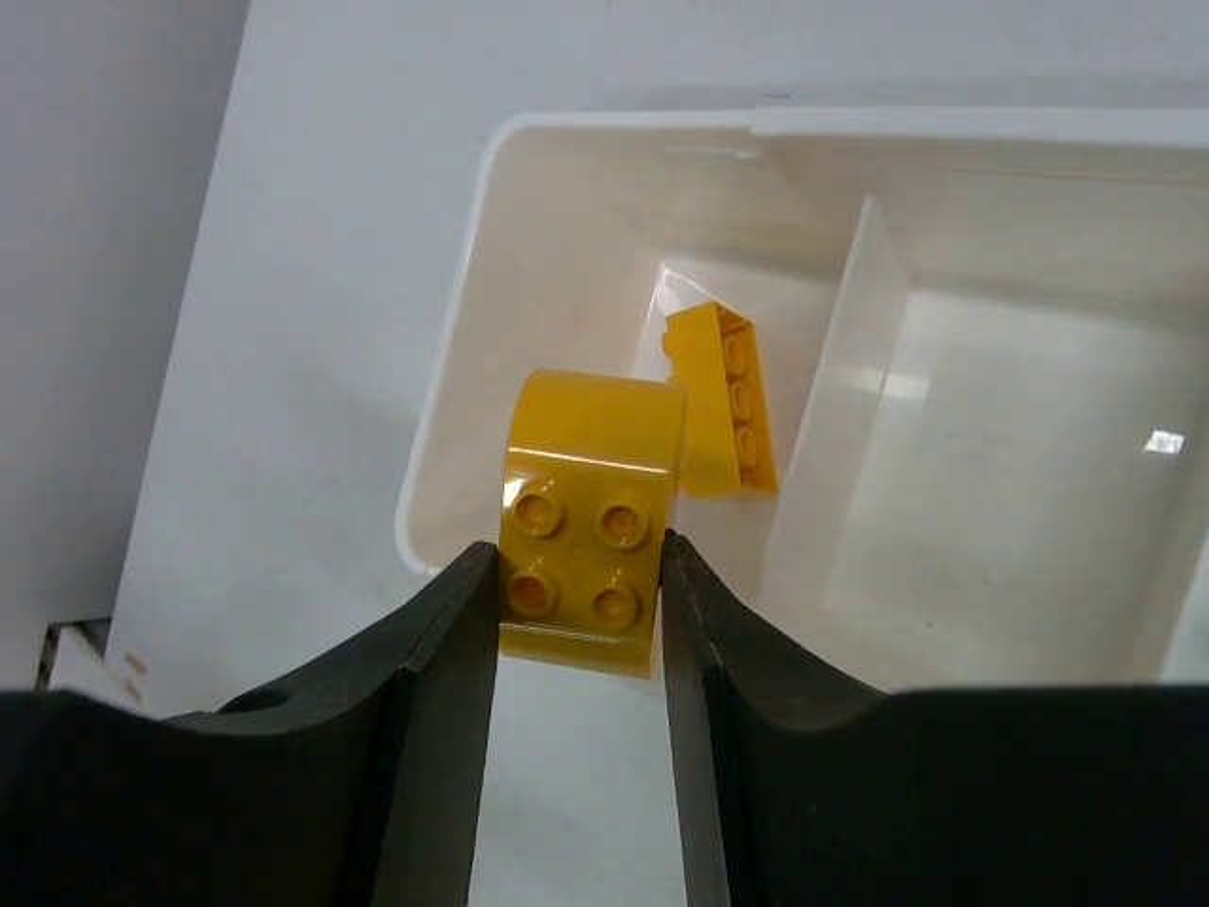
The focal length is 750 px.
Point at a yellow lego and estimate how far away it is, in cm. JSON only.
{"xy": [594, 439], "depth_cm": 13.8}
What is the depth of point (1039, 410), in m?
0.216
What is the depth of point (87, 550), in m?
0.573
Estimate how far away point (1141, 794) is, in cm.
3.1
